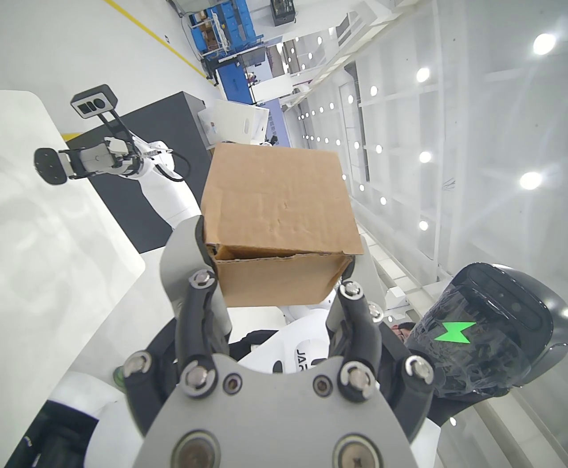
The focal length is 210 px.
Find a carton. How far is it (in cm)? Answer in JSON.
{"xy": [280, 208], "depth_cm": 11.1}
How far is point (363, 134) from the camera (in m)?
7.333
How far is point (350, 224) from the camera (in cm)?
11.1
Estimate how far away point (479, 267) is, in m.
0.302
